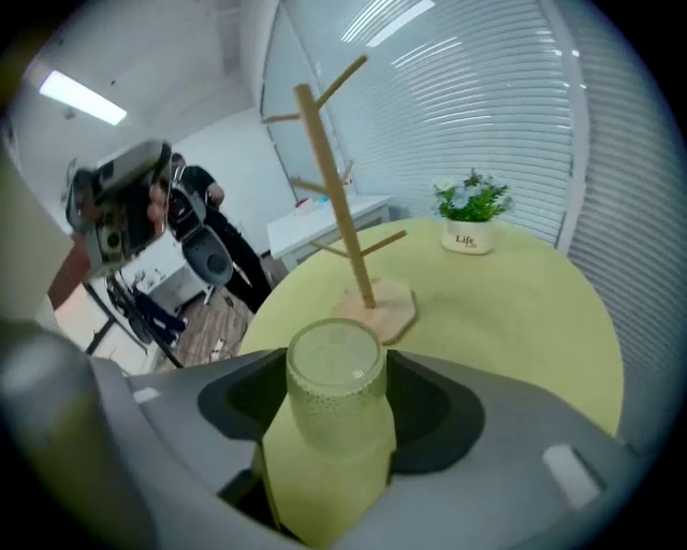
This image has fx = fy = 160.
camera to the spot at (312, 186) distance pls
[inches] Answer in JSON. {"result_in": 6.2}
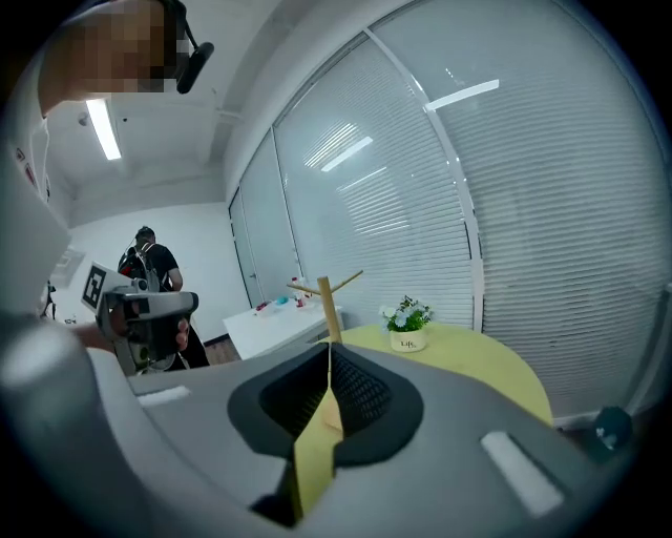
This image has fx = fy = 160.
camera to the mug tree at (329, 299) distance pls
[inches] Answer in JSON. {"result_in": 11.2}
